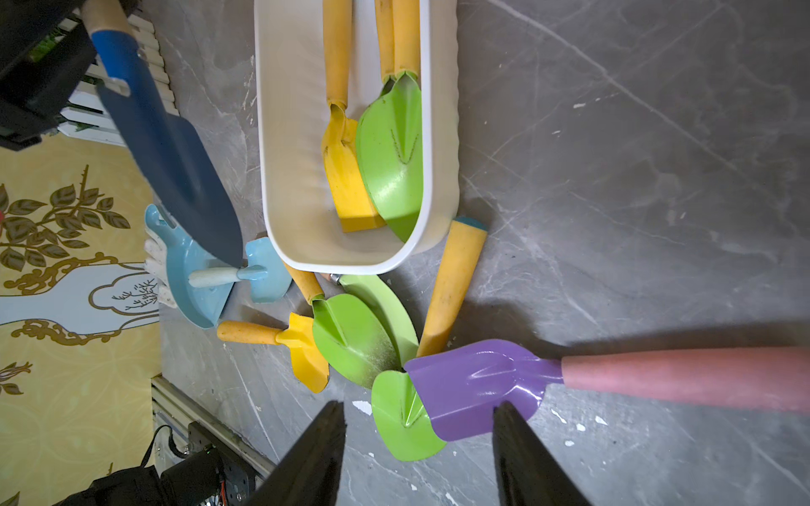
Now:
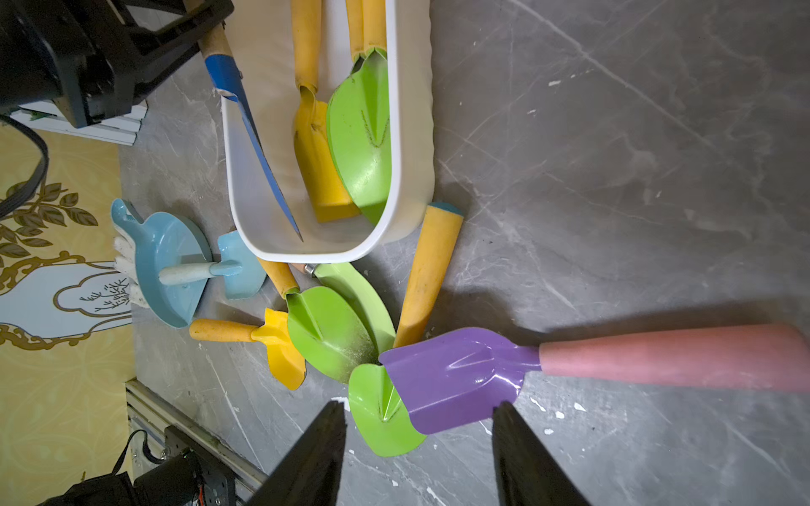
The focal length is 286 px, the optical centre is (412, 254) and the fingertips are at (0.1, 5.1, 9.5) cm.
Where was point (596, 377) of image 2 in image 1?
[618, 392]
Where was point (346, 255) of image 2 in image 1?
[375, 267]
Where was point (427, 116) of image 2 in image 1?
[453, 134]
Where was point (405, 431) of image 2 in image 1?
[426, 437]
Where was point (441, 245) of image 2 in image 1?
[466, 259]
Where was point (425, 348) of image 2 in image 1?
[448, 358]
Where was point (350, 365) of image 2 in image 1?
[372, 370]
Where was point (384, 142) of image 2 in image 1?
[413, 159]
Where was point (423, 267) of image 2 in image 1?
[448, 280]
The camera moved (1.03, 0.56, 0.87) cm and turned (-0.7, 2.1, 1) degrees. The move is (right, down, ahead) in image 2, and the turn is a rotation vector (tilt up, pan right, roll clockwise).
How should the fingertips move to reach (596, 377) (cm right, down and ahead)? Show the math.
In image 1: (618, 392)
Lens distortion: small
Without the rotation = (618, 392) rotated by (0.7, -2.1, -1) degrees = (604, 381)
Shift in x = 604 - 596 = 8 px, too small to triangulate
Depth ~ 15.5 cm
Right of the camera ~ 10.0 cm
Down from the camera ~ 6.3 cm
From the fingertips = (right, down, depth) - fingertips = (10.0, 6.3, 15.5) - (0.1, 5.1, 9.5) = (9.9, 1.2, 6.0) cm
Is that point where the fingertips would close? no
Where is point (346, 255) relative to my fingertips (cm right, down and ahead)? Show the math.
In image 1: (375, 267)
Lens distortion: small
Without the rotation = (375, 267) rotated by (0.7, -2.1, -1) degrees = (365, 264)
Shift in x = 365 - 346 = 19 px
Pixels from centre = 365 - 412 = -47 px
Depth = (focal length * move right - pixels from centre * move ahead) / shift = (286 * 1.03 - (-47) * 0.87) / 19 = (294.58 - (-40.89)) / 19 = 335.47 / 19 = 17.7 cm
Right of the camera = (x - centre x) * depth / focal length = (346 - 412) * 17.7 / 286 = -4.1 cm
Down from the camera = (y - centre y) * depth / focal length = (255 - 254) * 17.7 / 286 = 0.1 cm
From the fingertips = (right, down, depth) - fingertips = (-4.1, 0.1, 17.7) - (0.1, 5.1, 9.5) = (-4.2, -5.0, 8.2) cm
Is that point where the fingertips would close? no
